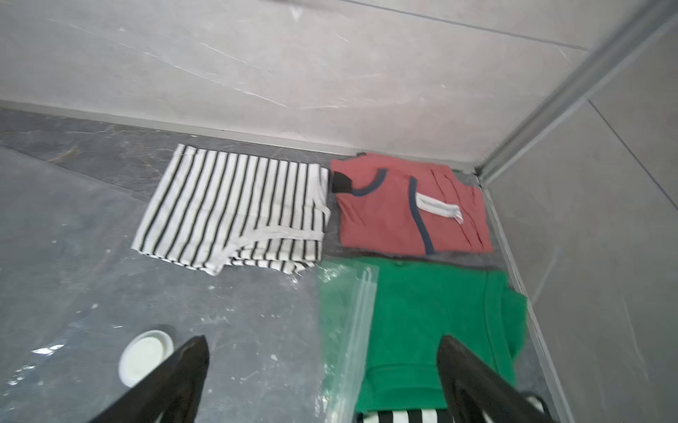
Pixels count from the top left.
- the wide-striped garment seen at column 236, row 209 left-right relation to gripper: Left.
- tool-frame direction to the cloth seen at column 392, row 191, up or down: Down.
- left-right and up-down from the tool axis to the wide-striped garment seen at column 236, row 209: Left 15.2 centimetres / down 7.9 centimetres.
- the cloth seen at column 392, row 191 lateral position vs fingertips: Right 11.0 centimetres.
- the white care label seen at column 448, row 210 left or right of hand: Right.
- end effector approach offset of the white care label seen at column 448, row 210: 32.6 centimetres.
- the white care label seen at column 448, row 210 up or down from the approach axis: Down.
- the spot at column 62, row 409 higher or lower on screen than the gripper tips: Lower.
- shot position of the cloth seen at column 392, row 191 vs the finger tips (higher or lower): Higher.
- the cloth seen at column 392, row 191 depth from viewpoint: 43.0 centimetres.
